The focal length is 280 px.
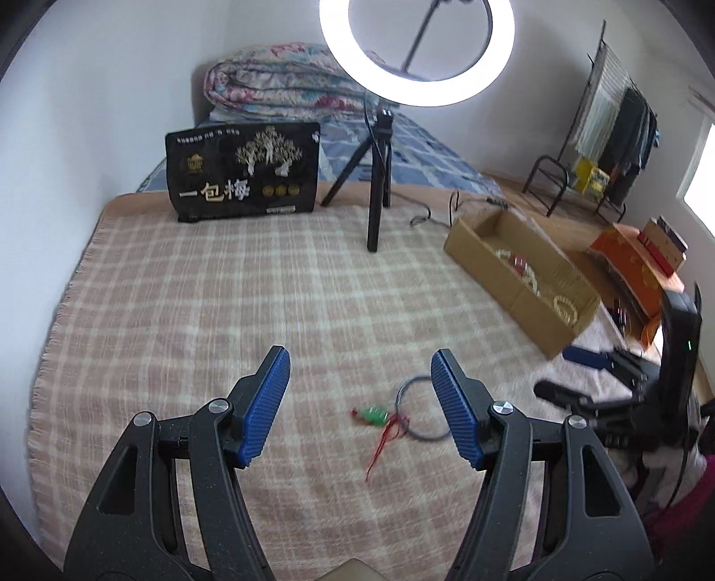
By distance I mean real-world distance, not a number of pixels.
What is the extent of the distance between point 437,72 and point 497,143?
745 mm

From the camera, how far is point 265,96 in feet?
2.625

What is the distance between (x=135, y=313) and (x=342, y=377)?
0.823ft

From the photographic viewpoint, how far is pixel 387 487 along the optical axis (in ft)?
0.609

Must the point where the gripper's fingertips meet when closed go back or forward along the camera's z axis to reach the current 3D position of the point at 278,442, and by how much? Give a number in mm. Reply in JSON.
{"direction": "forward", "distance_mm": 67}

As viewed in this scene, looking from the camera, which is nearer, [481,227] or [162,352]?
[162,352]

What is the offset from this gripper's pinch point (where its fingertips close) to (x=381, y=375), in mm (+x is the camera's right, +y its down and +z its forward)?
(23, 58, 133)

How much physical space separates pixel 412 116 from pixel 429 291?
1.528 metres

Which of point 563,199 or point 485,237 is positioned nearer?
point 485,237

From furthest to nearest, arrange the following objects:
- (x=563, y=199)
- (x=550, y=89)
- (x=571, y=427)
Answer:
(x=563, y=199) → (x=550, y=89) → (x=571, y=427)

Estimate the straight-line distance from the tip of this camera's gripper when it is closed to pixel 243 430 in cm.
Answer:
7.3

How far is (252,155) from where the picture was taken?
346 mm

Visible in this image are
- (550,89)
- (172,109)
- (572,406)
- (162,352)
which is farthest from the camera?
(550,89)

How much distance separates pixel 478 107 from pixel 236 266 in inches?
73.49

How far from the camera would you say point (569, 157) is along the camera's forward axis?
5.075 feet

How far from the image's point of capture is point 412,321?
12.53 inches

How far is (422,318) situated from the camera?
32.3 centimetres

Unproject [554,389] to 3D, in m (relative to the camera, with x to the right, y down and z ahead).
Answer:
(0.154, 0.084, 0.164)

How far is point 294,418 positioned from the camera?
8.51 inches

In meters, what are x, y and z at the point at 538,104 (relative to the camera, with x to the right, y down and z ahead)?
(1.355, -1.343, 1.416)

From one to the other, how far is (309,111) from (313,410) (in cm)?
104.2

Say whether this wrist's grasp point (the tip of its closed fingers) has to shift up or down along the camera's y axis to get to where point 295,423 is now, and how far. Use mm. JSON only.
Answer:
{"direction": "down", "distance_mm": 88}

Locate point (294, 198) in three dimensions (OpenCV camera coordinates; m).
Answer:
(-0.100, -0.130, 0.407)

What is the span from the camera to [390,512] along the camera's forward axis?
0.169m

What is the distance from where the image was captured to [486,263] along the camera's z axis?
360 mm

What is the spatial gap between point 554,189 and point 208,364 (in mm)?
2778

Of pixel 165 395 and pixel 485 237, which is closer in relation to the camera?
pixel 165 395
